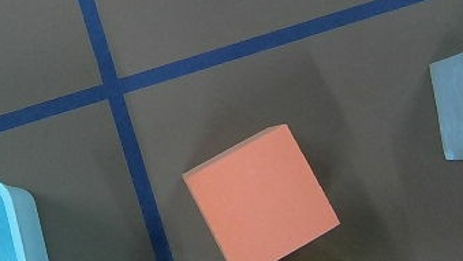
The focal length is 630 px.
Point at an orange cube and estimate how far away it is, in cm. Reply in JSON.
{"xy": [258, 194], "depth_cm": 33.7}
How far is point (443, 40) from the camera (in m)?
0.411
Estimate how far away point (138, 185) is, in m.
0.393
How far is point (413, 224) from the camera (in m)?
0.395
